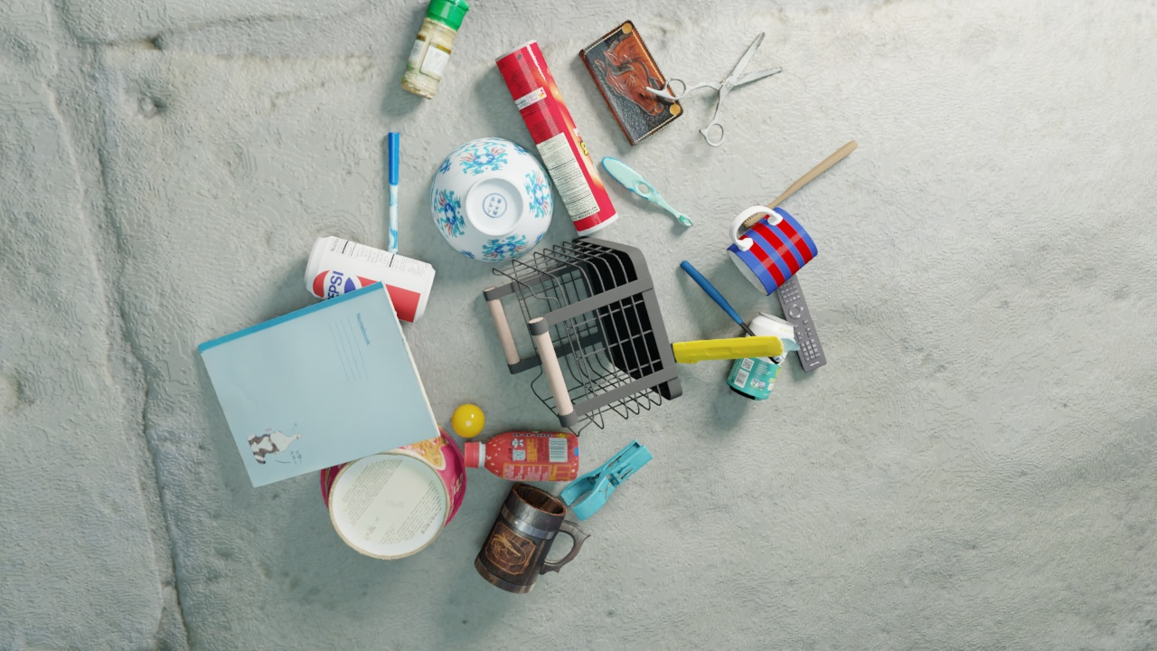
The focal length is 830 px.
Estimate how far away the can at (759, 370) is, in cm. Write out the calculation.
Opposite edges: (781, 318), (748, 398)
Actual size ≈ 10.6 cm
Size in the image = sqrt((781 - 748)^2 + (398 - 318)^2) = 87 px
Distance = focal length * actual size / size in the image = 830 * 10.6 / 87 = 101.1 cm
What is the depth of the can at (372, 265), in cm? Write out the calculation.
Opposite edges: (307, 262), (429, 294)
Actual size ≈ 14.2 cm
Size in the image = sqrt((429 - 307)^2 + (294 - 262)^2) = 126 px
Distance = focal length * actual size / size in the image = 830 * 14.2 / 126 = 93.5 cm
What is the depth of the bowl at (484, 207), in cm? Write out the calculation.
Opposite edges: (429, 202), (554, 202)
Actual size ≈ 13.9 cm
Size in the image = 554 - 429 = 125 px
Distance = focal length * actual size / size in the image = 830 * 13.9 / 125 = 92.3 cm
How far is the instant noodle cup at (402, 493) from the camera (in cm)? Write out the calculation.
Opposite edges: (331, 524), (466, 476)
Actual size ≈ 17.0 cm
Size in the image = sqrt((466 - 331)^2 + (524 - 476)^2) = 143 px
Distance = focal length * actual size / size in the image = 830 * 17.0 / 143 = 98.7 cm
